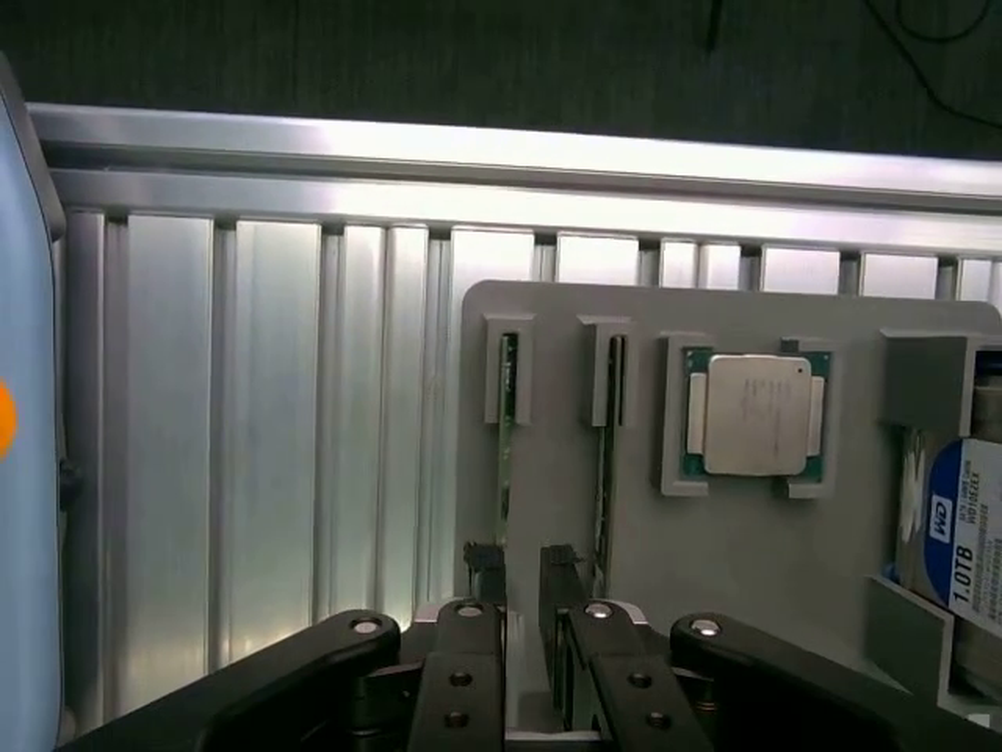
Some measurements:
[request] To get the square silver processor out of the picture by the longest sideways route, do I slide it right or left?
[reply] left
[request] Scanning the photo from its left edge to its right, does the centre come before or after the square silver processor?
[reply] before
